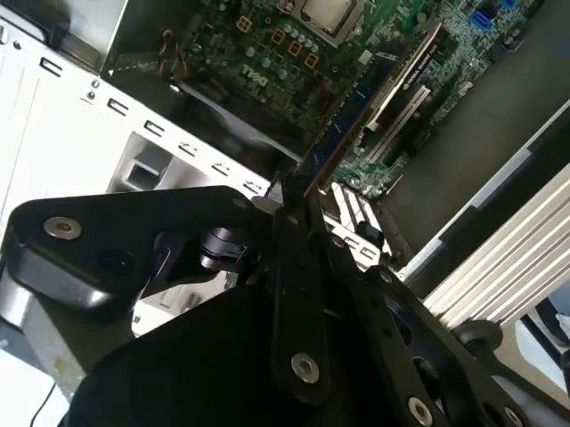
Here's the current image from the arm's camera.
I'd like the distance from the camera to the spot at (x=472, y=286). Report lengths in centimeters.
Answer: Its depth is about 47.4 cm.
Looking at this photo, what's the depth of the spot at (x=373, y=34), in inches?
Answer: The spot at (x=373, y=34) sits about 12.6 in away.
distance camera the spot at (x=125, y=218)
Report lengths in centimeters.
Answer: 8.1 cm or so.
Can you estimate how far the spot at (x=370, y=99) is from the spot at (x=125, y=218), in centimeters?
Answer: Just about 10.1 cm.
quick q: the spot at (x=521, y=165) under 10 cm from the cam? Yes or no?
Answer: no
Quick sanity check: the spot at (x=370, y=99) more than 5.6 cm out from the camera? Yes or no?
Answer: yes
